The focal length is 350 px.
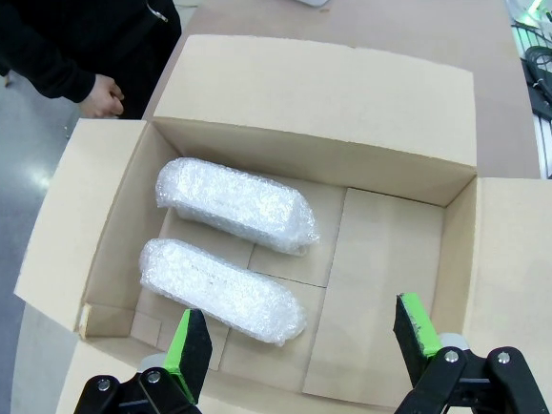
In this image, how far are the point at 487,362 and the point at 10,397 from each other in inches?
81.20

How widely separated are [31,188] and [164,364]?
2.009 meters

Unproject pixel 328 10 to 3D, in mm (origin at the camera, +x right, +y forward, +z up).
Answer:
(89, 524, 339)

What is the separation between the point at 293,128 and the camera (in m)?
0.328

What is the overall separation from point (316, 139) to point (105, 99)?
0.500m

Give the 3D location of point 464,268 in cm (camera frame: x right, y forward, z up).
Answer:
(17.7, 28.8, -5.7)

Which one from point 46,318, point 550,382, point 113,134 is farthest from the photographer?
point 46,318

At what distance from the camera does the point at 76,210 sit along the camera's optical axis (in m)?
0.335

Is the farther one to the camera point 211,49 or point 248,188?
point 211,49

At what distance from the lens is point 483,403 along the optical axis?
8.2cm

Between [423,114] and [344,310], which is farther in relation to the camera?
[344,310]

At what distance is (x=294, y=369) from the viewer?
349mm

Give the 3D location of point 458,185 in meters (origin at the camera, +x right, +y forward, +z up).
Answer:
(0.194, 0.333, 0.023)

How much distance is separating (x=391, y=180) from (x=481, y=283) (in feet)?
0.495

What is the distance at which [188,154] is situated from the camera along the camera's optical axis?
16.82 inches

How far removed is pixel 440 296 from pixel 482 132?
0.803ft

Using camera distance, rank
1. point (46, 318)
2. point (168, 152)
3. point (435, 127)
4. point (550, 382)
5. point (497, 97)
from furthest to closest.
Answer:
point (46, 318)
point (497, 97)
point (168, 152)
point (435, 127)
point (550, 382)

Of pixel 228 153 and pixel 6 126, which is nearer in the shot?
pixel 228 153

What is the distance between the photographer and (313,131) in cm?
32.5

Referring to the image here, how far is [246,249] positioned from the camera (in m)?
0.401

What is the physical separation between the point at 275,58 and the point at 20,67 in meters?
0.455

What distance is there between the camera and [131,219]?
0.362 meters

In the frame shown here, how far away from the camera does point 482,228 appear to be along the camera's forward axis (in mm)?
280
